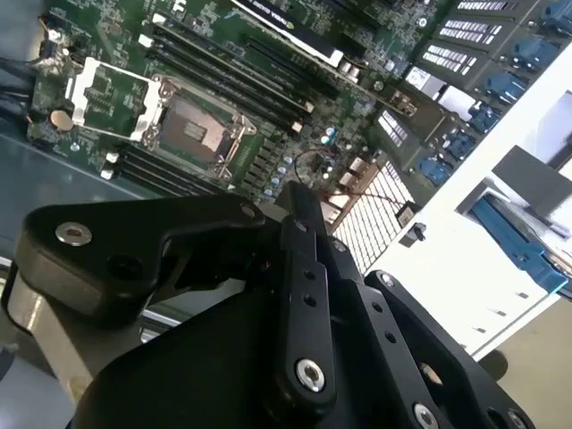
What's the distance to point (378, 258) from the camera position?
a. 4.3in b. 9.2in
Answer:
b
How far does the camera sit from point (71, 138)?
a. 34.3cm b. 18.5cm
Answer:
a
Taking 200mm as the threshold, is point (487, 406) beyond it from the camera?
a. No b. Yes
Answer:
a
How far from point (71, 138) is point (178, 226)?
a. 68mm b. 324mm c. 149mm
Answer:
b
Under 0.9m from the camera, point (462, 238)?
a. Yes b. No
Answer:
a
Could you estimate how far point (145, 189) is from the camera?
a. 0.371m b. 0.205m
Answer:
a
